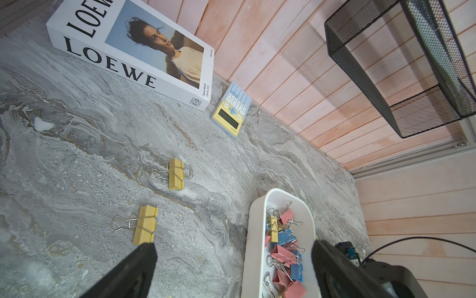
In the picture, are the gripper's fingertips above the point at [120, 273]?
Yes
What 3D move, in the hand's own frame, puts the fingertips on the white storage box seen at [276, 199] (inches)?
Right by 4.0 inches; down by 7.1 inches; forward by 9.5 inches
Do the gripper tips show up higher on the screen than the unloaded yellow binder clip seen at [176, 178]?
No
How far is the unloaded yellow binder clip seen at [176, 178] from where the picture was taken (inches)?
11.4 inches
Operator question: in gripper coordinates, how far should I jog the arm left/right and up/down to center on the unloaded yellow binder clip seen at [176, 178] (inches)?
Left by 3.9 inches; down by 3.1 inches
